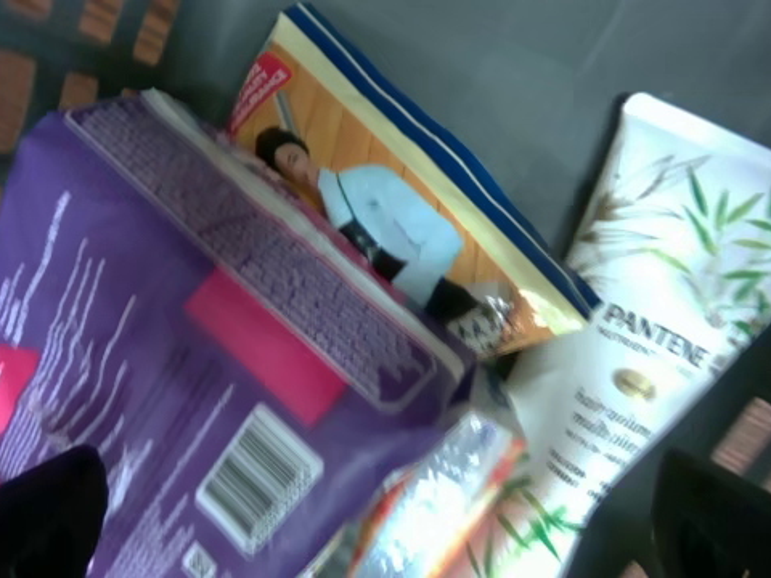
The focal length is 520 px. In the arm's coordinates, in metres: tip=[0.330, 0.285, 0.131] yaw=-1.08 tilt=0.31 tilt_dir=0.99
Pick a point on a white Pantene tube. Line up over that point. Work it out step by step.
White Pantene tube: at (715, 222)
Spot straight below the gripper: (373, 449)
Offset right in the image ≈ 0.096 m
Offset up in the image ≈ 0.043 m
Image right, in the arm's axes = (cos(yaw), sin(yaw)) = (cos(-1.08), sin(-1.08)) = (0.471, -0.882)
Image up, in the arm's axes = (-sin(yaw), cos(yaw)) = (0.882, 0.471)
Move = offset right * image right + offset up * image up = 0.096 * (0.471, -0.882) + 0.043 * (0.882, 0.471) = (0.083, -0.064) m
Goal = tip + move = (0.330, 0.285) + (0.083, -0.064) = (0.413, 0.221) m
Distance to move = sqrt(0.083^2 + (-0.064)^2) = 0.105 m
Lined up before moving (within 0.02 m)? 0.105 >= 0.02, so no
